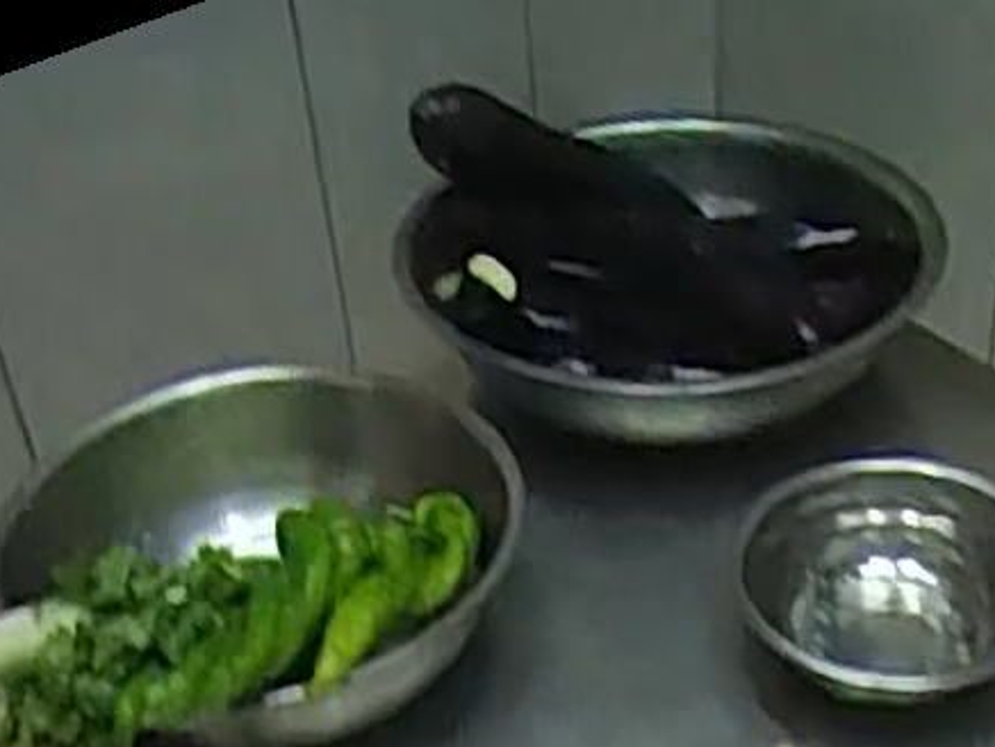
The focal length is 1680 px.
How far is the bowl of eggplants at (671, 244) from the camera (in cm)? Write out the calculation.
Edges: (394, 233), (924, 301)
True span ≈ 35.4 cm
Apparent span = √((924 - 394)² + (301 - 233)²) = 534 px
Distance from the camera = focal length · true span / apparent span = 1680 · 35.4 / 534 = 111.4 cm
